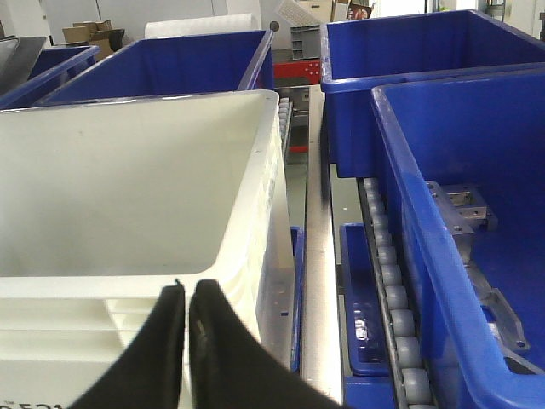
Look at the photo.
Tell me the distance from the viewpoint to the roller lane at (x=392, y=298). (Unit: centimetres) Round it. 47 cm
What depth does the camera see the metal bracket at (x=463, y=204) at in centimetres? Round it. 58 cm
Which is farther away in this picture, the spot at (x=427, y=37) or the spot at (x=305, y=207)? the spot at (x=427, y=37)
Depth reading at the spot at (x=483, y=158) in centimetres? Round it. 61 cm
What distance separates the spot at (x=20, y=215) from the camera in centimetres? Round it. 52 cm
Is the spot at (x=419, y=113) further away from the camera than the spot at (x=212, y=282)? yes
Give the 3D distance separating the metal bracket at (x=463, y=204) and the roller lane at (x=392, y=298). (Unit: centimetres) Round it. 19 cm
